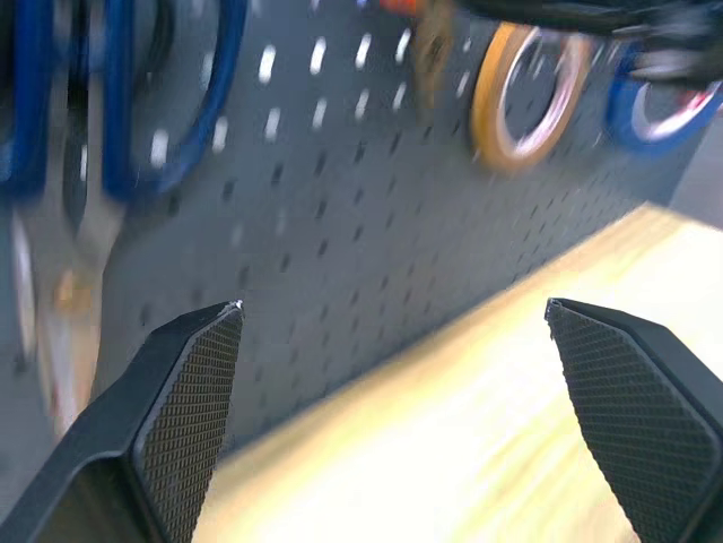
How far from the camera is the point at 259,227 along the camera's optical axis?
0.199 m

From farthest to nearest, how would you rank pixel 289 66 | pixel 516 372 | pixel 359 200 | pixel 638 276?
1. pixel 638 276
2. pixel 516 372
3. pixel 359 200
4. pixel 289 66

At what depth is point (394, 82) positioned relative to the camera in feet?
0.678

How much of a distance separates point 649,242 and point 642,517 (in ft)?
1.596

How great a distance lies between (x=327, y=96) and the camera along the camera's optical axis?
0.615 ft

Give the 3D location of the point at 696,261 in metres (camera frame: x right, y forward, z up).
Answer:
(0.344, 0.452, 0.012)

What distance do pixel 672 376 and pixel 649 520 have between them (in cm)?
2.4

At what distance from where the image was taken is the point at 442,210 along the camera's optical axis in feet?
0.929

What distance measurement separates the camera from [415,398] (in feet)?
1.032

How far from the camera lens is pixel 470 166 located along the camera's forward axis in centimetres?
27.6

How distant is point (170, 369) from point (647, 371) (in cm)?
7.5

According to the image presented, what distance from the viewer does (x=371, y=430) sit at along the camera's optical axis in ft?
0.967

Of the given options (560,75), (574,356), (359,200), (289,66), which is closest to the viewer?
(574,356)

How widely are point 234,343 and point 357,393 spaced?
0.229 m

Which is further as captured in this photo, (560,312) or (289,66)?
(289,66)

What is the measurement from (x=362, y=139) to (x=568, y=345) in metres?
0.147

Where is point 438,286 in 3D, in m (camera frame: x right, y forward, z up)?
(0.058, 0.336, -0.010)

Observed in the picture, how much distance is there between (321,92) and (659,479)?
171mm

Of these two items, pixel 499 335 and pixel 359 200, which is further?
pixel 499 335

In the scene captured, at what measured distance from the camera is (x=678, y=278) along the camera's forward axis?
1.408 feet

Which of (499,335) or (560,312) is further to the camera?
(499,335)

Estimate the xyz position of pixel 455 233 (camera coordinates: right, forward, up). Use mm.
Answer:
(65, 308, 27)

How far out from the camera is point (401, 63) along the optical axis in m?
0.203
